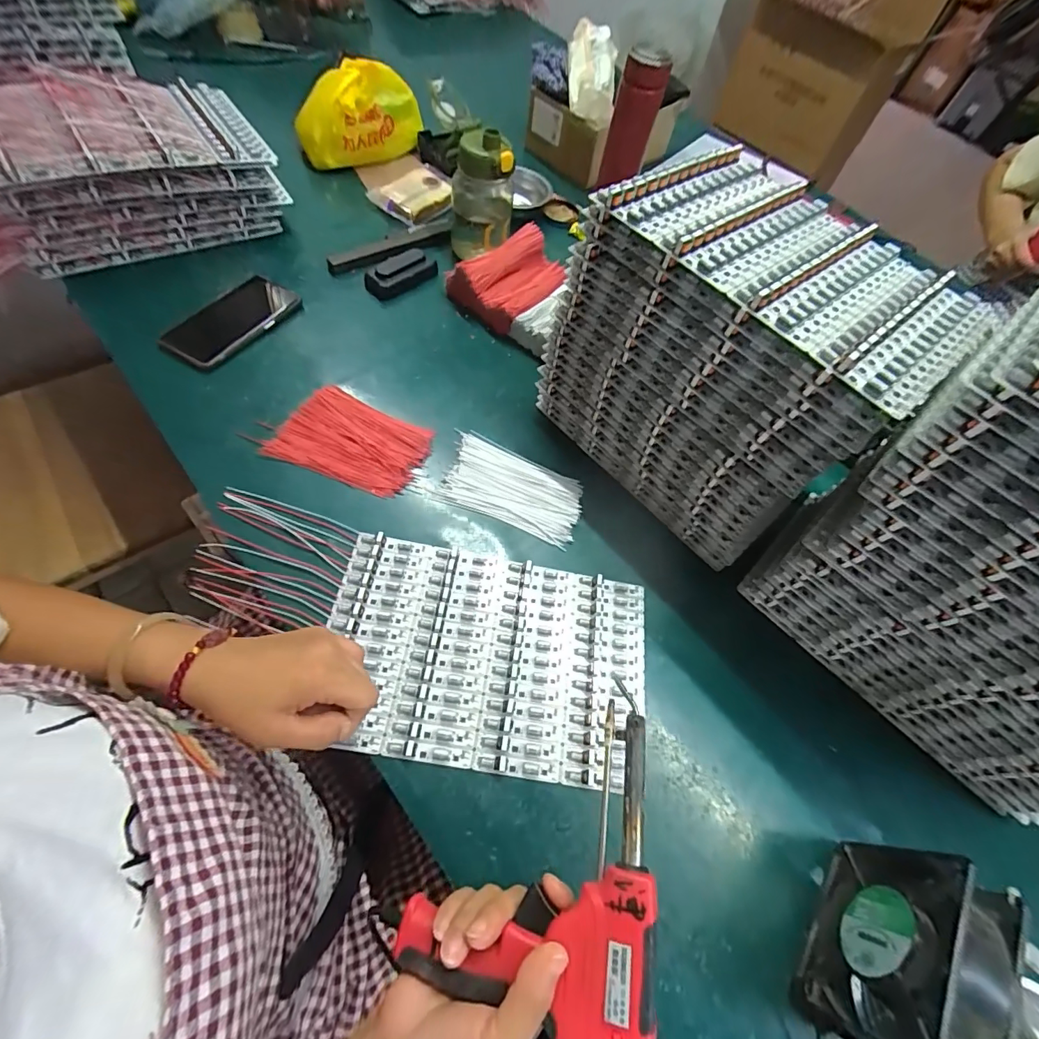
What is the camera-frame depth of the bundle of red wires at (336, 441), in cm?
53.1
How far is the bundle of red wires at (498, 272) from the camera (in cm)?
67.8
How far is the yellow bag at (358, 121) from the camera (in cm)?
77.5
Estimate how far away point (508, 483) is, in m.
0.525
